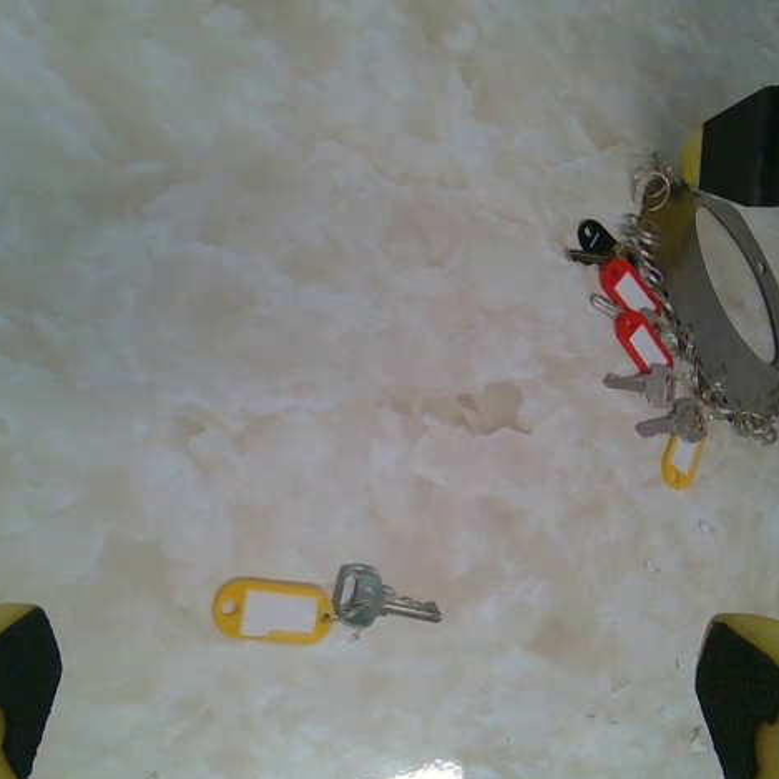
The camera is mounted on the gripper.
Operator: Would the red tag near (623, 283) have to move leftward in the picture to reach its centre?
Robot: yes
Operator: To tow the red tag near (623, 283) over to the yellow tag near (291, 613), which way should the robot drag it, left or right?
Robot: left
